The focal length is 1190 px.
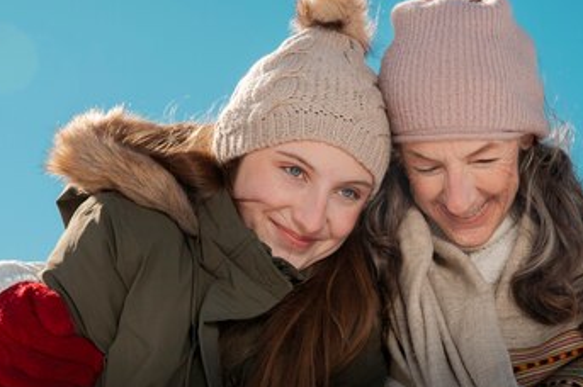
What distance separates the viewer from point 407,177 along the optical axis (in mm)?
3067

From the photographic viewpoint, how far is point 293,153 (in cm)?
277

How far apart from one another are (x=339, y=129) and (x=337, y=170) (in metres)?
0.09

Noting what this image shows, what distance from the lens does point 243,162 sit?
112 inches

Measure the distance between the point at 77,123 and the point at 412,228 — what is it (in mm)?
866

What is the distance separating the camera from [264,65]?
2960mm

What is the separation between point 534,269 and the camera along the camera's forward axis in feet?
9.83

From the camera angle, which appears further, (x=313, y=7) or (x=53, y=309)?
(x=313, y=7)

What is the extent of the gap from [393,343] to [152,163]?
750mm

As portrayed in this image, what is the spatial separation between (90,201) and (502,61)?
1.11 metres

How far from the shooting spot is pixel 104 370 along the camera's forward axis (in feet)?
8.64

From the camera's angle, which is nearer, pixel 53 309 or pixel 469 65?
pixel 53 309

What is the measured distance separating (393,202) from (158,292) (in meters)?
0.69

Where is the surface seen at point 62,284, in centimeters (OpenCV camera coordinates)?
(-50, 20, 259)

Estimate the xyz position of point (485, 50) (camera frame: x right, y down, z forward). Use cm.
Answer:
(50, -37, 306)

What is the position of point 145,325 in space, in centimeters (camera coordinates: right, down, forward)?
(-32, 29, 262)

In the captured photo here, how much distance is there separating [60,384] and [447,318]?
0.94 meters

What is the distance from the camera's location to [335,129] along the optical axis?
9.08 feet

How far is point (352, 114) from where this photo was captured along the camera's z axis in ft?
9.22

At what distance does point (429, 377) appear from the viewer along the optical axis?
2821 mm
